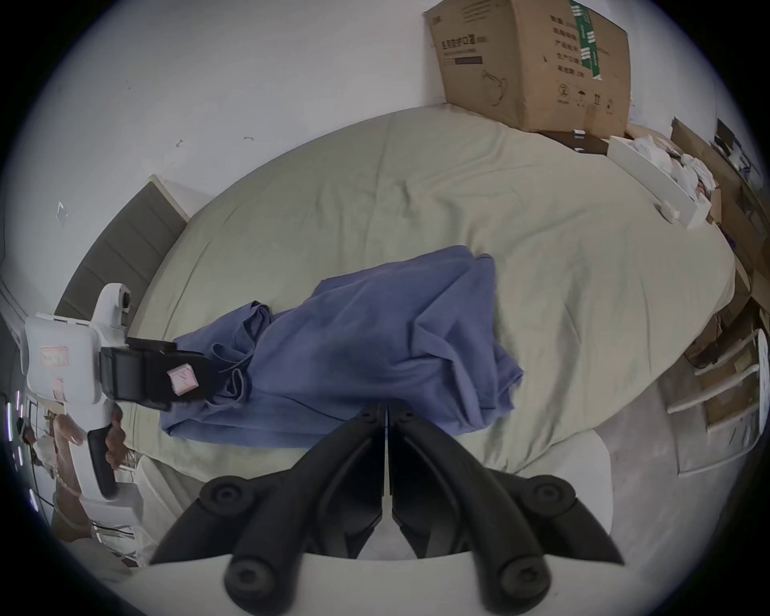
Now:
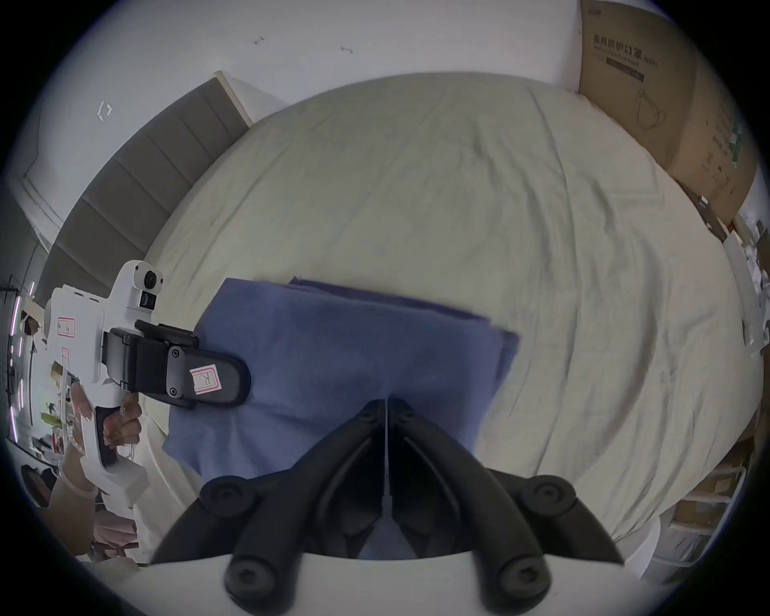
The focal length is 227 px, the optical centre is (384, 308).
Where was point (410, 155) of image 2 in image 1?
[276, 225]
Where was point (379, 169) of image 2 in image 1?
[258, 242]
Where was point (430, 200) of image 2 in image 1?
[280, 253]
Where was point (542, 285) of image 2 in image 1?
[336, 276]
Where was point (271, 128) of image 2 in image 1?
[202, 222]
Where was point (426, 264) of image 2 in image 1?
[272, 292]
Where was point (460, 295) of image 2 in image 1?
[287, 302]
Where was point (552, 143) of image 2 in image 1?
[380, 168]
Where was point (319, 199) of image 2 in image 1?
[226, 273]
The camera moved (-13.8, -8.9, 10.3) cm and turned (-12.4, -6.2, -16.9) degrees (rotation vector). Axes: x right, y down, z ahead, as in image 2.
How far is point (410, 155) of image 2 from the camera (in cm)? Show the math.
In image 1: (276, 225)
Lens distortion: too large to triangulate
Depth by eye ≈ 26.2 cm
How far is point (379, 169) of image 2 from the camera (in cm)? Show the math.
In image 1: (258, 242)
Lens distortion: too large to triangulate
Depth by eye ≈ 26.0 cm
